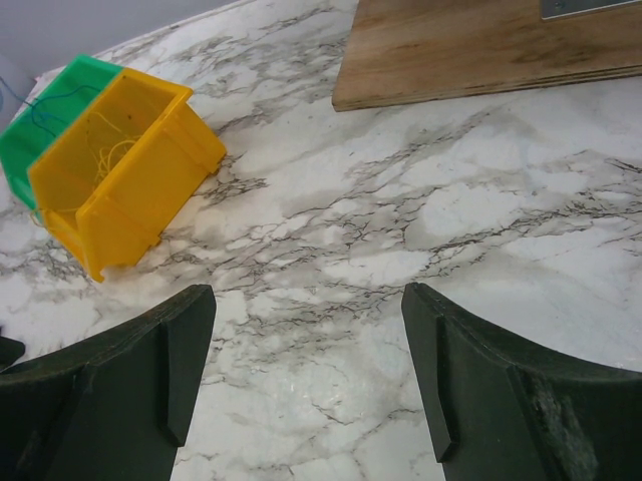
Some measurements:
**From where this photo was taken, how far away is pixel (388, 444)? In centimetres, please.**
The depth is 22.1 centimetres.

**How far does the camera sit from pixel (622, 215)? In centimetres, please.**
23.3 centimetres.

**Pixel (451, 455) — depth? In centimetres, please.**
Roughly 9.9 centimetres.

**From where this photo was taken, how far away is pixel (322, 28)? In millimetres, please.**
Estimated at 445 millimetres.

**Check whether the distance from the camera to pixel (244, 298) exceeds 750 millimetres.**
No

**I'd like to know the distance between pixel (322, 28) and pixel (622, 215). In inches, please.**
Roughly 14.2 inches.

